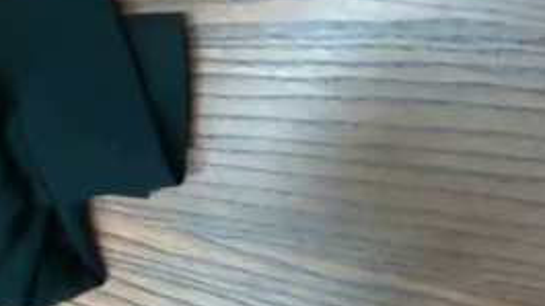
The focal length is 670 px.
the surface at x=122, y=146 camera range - 326 millimetres
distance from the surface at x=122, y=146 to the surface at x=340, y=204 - 109 millimetres
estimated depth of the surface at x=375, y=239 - 315 millimetres
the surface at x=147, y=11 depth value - 318 millimetres
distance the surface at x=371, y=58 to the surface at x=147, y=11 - 109 millimetres
